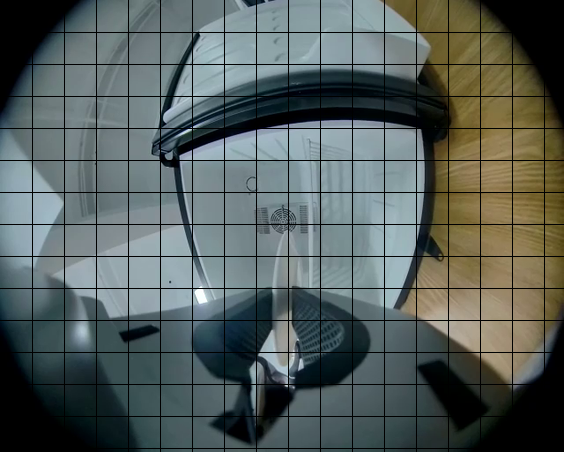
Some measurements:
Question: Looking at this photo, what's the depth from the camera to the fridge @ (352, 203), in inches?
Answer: 14 in

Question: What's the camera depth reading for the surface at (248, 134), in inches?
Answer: 7 in

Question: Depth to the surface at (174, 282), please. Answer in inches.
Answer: 81 in

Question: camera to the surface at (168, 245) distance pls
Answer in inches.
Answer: 80 in

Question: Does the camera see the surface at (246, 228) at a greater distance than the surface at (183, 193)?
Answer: yes

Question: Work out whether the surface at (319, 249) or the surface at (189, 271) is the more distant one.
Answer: the surface at (189, 271)

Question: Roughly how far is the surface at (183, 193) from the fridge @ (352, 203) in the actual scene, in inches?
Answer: 16 in

